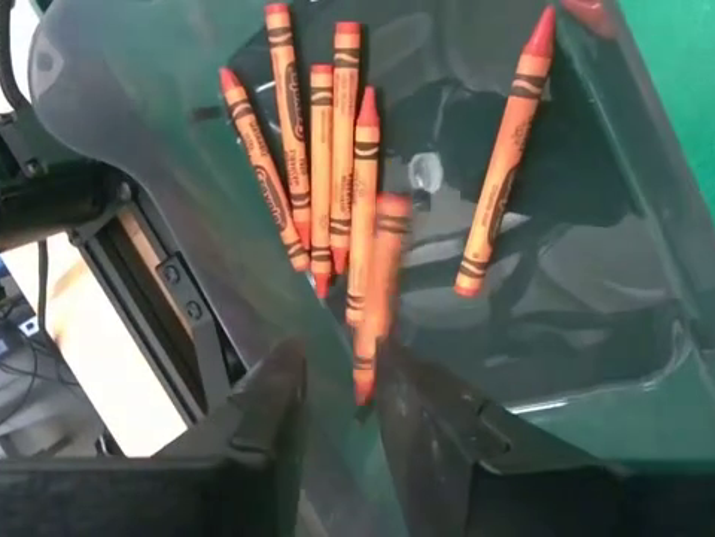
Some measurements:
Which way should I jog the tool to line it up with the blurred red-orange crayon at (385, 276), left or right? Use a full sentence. With the gripper as reference, the blurred red-orange crayon at (385, 276) sits to the right.
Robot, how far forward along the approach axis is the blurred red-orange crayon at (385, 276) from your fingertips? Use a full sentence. Along the tool axis, the blurred red-orange crayon at (385, 276) sits beyond the tool tip by 8.6 centimeters.
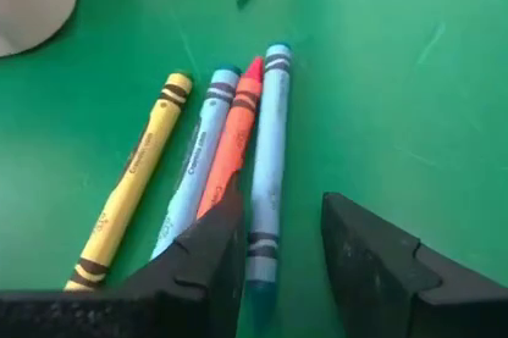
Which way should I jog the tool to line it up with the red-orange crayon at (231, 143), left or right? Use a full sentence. With the gripper as reference, the red-orange crayon at (231, 143) sits to the left.
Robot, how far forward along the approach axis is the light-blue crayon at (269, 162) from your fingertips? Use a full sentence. Along the tool axis, the light-blue crayon at (269, 162) sits beyond the tool tip by 0.7 centimeters.
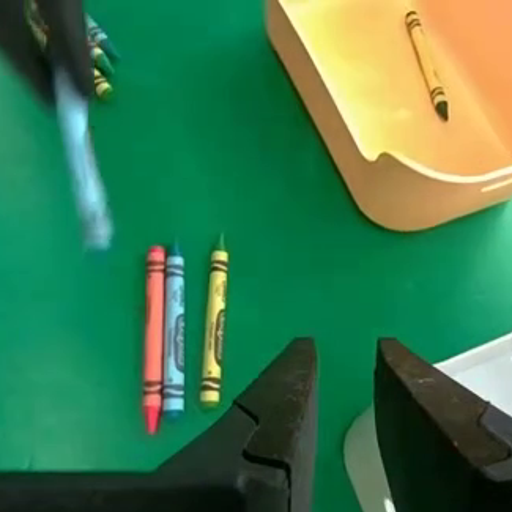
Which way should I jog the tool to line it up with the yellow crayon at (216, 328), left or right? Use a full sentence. With the gripper as reference, the yellow crayon at (216, 328) sits to the left.
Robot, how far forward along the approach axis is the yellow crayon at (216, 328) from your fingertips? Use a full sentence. Along the tool axis, the yellow crayon at (216, 328) sits beyond the tool tip by 13.3 centimeters.
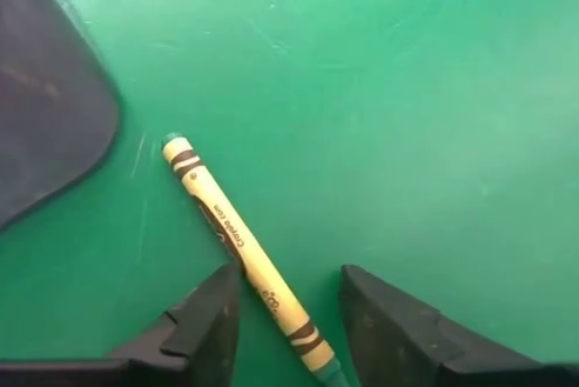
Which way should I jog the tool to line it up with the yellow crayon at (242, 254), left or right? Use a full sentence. With the gripper as reference, the yellow crayon at (242, 254) sits to the left.
